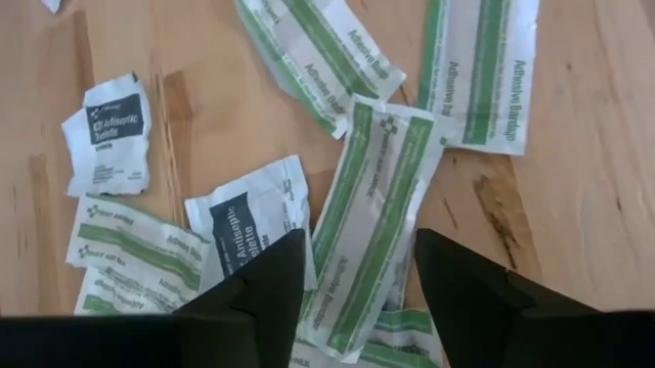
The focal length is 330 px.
Compute the depth of the surface at (588,50) in camera coordinates.
=> 0.100 meters.
Estimate the true distance between the surface at (400,29) and the surface at (416,88).
=> 0.023 meters.
For the log: distance between the surface at (389,188) and the surface at (527,297)?
=> 0.061 meters.
